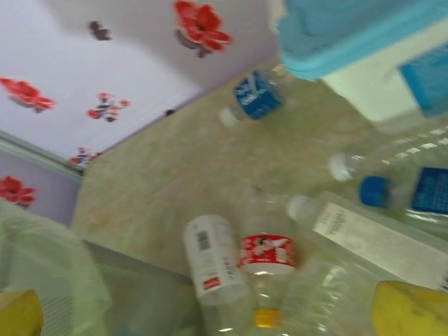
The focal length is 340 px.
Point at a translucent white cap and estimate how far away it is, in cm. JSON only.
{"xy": [298, 201], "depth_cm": 37.8}
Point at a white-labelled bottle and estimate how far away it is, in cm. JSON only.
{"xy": [441, 144], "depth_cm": 31.7}
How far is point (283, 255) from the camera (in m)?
0.362
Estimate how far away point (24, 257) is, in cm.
26.2
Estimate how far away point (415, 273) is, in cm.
25.8
